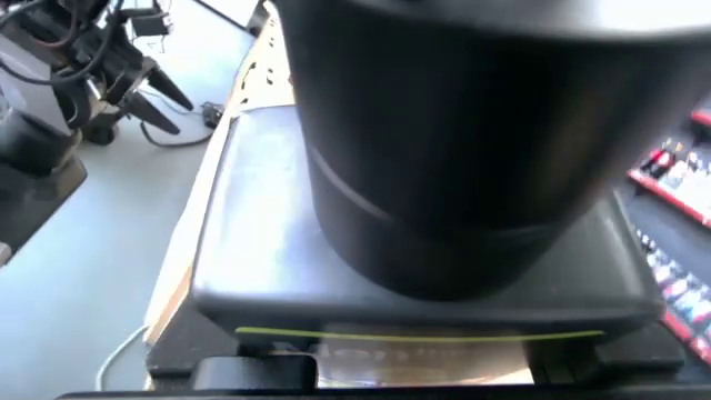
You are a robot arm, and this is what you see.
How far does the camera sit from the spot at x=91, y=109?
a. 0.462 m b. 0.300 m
a. 0.462 m
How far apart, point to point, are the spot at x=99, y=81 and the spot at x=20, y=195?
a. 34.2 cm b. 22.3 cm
b. 22.3 cm
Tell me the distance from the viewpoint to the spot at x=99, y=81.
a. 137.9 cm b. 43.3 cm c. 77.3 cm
b. 43.3 cm
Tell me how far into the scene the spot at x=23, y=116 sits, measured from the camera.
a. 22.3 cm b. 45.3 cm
b. 45.3 cm
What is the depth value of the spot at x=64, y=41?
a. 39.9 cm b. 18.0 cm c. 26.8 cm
a. 39.9 cm
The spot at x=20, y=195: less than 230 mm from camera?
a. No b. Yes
a. No
